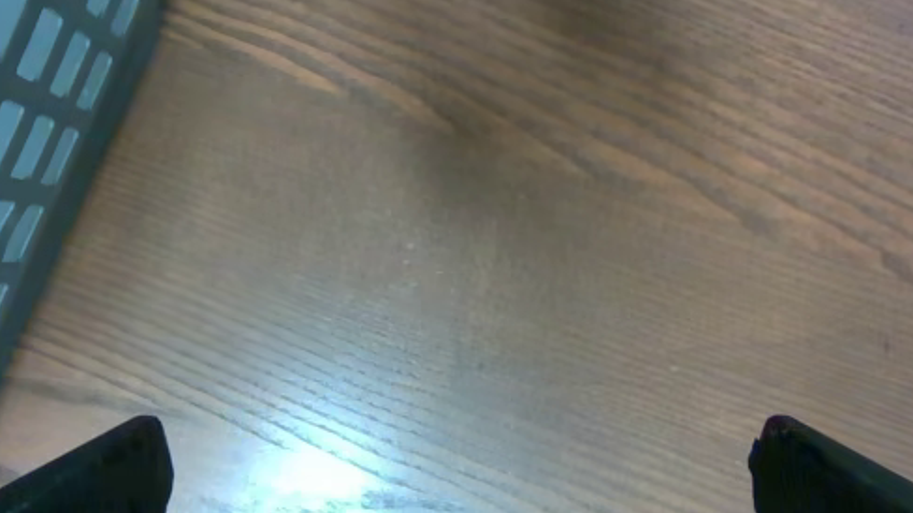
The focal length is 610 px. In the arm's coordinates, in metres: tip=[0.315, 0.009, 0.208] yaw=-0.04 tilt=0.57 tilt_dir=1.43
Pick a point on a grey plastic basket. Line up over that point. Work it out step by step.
Grey plastic basket: at (8, 8)
Going straight down, the gripper lands at: (426, 347)
Error right in the image: about -0.141 m
Error up in the image: about 0.118 m
Image right, in the arm's axes = (cos(yaw), sin(yaw)) = (cos(-0.04), sin(-0.04)) = (0.999, -0.040)
Image up, in the arm's axes = (-sin(yaw), cos(yaw)) = (0.040, 0.999)
Move = error right * image right + error up * image up = -0.141 * (0.999, -0.040) + 0.118 * (0.040, 0.999) = (-0.136, 0.124) m
New position = tip + move = (0.315, 0.009) + (-0.136, 0.124) = (0.179, 0.133) m
Length of the move = sqrt((-0.136)^2 + 0.124^2) = 0.184 m
Lined up before moving (within 0.02 m)? 0.184 >= 0.02, so no
